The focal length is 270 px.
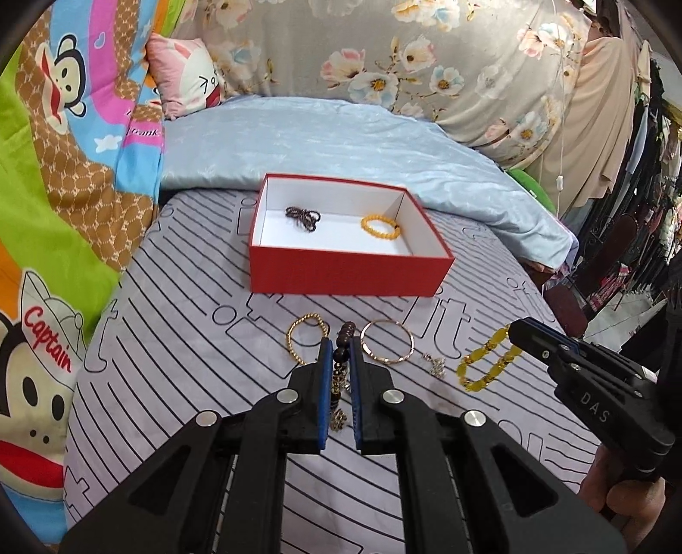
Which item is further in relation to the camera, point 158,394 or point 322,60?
point 322,60

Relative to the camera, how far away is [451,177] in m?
0.630

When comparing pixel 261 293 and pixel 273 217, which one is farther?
pixel 273 217

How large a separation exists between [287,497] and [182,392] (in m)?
0.125

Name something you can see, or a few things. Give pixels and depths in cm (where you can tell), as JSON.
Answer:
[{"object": "dark tangled bracelet", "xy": [303, 217]}, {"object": "gold bead bracelet", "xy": [306, 340]}, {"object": "floral cushion", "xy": [404, 60], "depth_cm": 83.8}, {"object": "small gold chain", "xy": [338, 418]}, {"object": "red box", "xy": [348, 271], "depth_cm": 27.8}, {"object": "dark bead bracelet", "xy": [343, 332]}]

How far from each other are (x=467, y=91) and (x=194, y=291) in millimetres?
1355

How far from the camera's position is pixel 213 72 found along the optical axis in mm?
710

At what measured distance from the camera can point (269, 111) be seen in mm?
792

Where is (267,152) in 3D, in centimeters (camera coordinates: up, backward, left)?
(25.6, -49.0, 15.1)

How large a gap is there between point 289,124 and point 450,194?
50.7 centimetres

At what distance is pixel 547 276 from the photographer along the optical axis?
69.5 centimetres

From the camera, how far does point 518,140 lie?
3.188ft

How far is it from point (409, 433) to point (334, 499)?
0.533 ft

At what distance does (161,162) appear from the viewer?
1.276 feet

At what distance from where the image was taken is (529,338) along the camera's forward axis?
142mm

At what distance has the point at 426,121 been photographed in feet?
3.601

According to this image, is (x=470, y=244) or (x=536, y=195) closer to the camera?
(x=470, y=244)

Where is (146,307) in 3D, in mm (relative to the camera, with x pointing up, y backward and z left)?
(-33, -232, 212)
